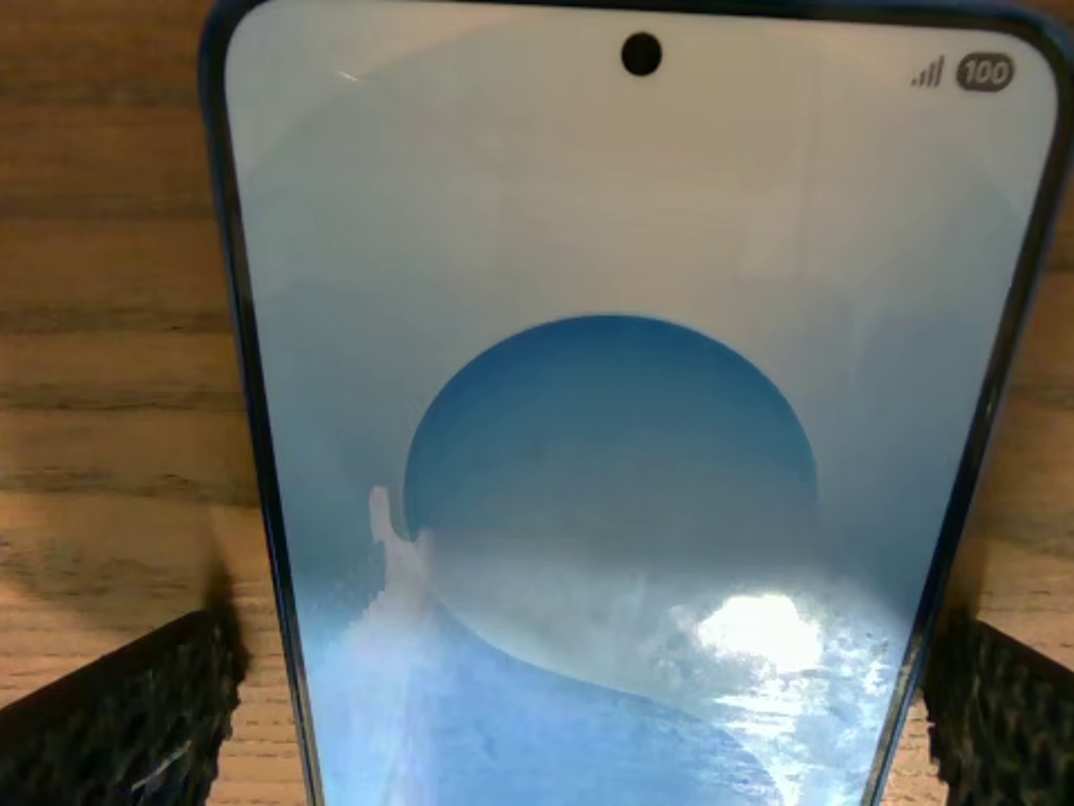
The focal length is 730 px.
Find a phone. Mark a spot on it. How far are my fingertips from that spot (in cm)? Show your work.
Where the fingertips would meet: pixel (580, 661), depth: about 9.5 cm
Phone: pixel (634, 236), depth: about 6.7 cm
Ahead = object depth - fingertip depth = 6.7 - 9.5 = -2.8 cm
Right of the fingertips: about 0.5 cm
Down from the fingertips: about -4.9 cm
Total distance = sqrt(ahead^2 + right^2 + down^2) = sqrt((-2.8)^2 + 0.5^2 + (-4.9)^2) = 5.7 cm
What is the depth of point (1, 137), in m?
0.070
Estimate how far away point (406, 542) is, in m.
0.080
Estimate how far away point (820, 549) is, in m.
0.081
